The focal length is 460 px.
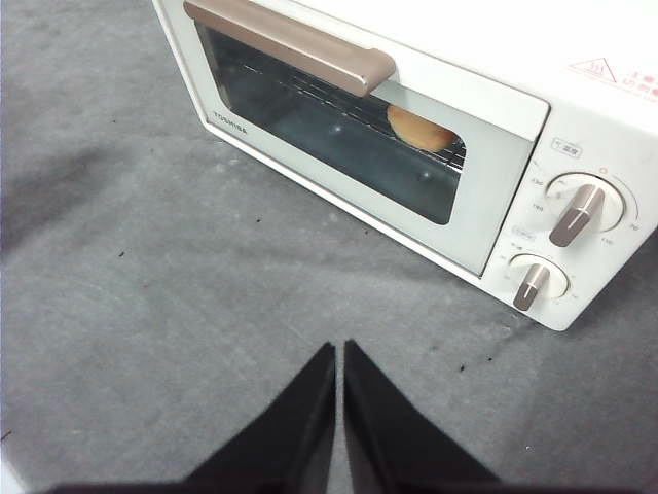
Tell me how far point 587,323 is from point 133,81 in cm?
53.8

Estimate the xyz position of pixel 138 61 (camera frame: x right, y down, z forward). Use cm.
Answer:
(-24.4, -22.6, 57.2)

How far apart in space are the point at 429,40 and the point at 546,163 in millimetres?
82

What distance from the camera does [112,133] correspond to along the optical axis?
0.506 meters

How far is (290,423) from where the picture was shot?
0.081 meters

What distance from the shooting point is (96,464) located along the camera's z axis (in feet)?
1.063

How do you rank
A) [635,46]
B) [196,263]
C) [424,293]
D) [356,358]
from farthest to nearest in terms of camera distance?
[196,263] → [424,293] → [635,46] → [356,358]

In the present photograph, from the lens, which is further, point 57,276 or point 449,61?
point 57,276

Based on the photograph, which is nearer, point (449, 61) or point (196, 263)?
point (449, 61)

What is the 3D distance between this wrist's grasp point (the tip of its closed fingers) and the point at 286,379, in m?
0.240

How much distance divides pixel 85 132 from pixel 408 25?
1.366 feet

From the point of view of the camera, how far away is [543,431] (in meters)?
0.318

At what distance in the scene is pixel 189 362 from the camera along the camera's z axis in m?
0.360

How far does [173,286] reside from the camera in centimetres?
39.7

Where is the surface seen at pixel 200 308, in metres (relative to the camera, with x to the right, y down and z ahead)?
(-0.113, 0.052, 0.385)

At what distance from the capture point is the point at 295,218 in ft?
1.406

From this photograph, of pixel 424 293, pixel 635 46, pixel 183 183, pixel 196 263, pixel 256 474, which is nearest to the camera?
pixel 256 474

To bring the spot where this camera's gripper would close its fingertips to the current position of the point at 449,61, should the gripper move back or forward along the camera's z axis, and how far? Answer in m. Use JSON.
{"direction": "forward", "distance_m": 0.099}

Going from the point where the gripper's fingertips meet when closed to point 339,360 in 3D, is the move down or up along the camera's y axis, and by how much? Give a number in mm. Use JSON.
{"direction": "down", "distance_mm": 58}

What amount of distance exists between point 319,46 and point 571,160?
0.140 m

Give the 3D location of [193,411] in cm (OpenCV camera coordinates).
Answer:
(-10.5, 12.1, 34.0)

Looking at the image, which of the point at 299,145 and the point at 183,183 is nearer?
the point at 299,145

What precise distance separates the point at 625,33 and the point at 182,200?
1.217 feet

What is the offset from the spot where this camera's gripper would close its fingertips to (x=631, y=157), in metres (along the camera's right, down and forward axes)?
(0.123, -0.067, 0.073)

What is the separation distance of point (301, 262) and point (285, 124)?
0.131 meters

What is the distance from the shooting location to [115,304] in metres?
0.391

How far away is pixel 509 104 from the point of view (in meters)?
0.217
